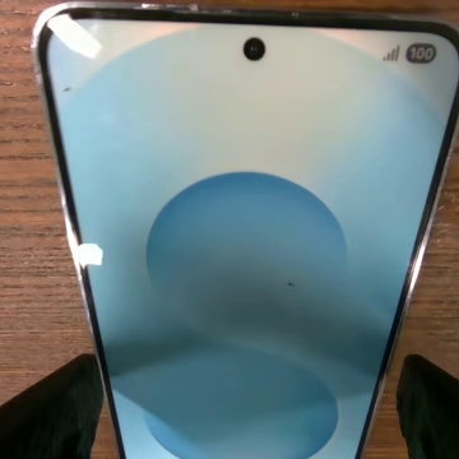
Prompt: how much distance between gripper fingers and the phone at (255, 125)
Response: around 2.2 inches

